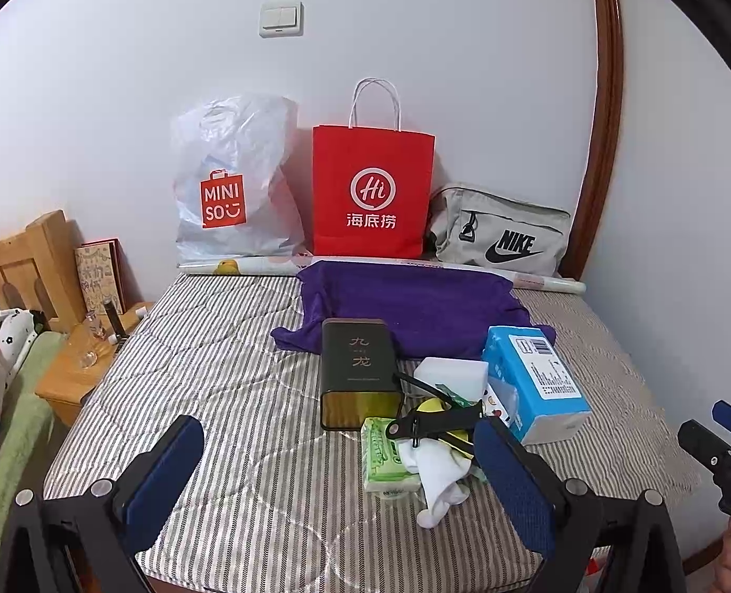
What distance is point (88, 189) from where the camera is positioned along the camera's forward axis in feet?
1.940

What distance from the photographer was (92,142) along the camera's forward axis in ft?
1.743

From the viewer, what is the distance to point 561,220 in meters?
0.646

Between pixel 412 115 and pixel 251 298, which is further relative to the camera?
pixel 412 115

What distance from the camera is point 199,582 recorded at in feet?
0.514

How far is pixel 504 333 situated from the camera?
392mm

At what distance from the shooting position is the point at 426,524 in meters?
0.210

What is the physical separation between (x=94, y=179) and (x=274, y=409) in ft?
2.586

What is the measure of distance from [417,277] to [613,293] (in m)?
0.558

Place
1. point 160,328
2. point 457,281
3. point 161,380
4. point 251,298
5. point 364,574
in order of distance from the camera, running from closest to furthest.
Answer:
1. point 364,574
2. point 161,380
3. point 160,328
4. point 251,298
5. point 457,281

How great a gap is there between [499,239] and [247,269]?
1.651 feet

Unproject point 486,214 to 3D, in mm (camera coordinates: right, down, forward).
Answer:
(250, -172, 624)

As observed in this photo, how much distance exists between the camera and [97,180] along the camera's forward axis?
58.6cm

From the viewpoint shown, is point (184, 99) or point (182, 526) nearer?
point (182, 526)

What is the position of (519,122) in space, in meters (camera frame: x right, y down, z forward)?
(0.372, -0.421, 0.629)

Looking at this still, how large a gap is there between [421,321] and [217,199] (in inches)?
15.99

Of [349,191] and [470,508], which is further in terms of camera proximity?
[349,191]

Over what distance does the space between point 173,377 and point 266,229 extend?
1.043 ft

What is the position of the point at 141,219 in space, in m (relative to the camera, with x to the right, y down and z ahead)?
(-0.564, -0.213, 0.668)

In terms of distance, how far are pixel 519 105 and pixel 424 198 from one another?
366mm

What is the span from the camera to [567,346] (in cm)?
47.8

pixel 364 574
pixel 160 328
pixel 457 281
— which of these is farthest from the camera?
pixel 457 281

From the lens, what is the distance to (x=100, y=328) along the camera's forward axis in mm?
627
